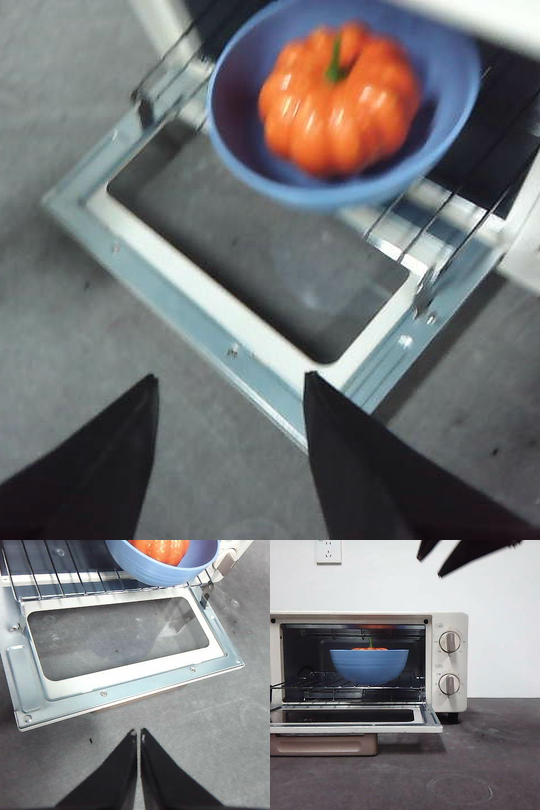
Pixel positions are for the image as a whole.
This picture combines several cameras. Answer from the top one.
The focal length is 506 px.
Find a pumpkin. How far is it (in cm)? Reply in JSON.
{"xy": [339, 94], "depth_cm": 25.1}
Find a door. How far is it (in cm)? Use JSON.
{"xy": [198, 304], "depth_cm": 33.6}
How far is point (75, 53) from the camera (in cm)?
50.9
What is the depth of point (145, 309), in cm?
38.1
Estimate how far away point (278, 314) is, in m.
0.35
